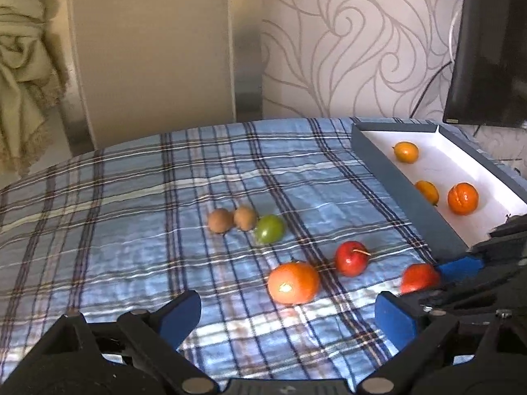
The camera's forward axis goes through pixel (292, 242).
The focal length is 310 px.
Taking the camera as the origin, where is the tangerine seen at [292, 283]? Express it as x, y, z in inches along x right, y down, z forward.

(0.1, 1.7, 8.5)

